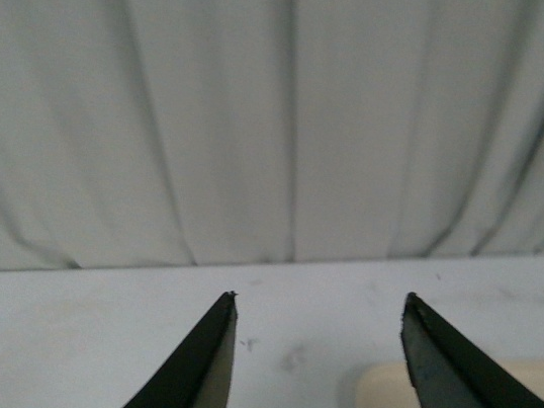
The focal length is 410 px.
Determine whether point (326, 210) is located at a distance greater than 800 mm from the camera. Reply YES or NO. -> NO
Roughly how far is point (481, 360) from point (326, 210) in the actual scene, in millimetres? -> About 343 mm apart.
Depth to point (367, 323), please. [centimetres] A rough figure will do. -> I'd say 42 cm.
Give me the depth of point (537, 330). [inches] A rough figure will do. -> It's about 16 in away.
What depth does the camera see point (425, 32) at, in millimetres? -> Close to 306 mm.
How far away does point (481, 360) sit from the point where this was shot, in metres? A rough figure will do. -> I'd estimate 0.07 m.
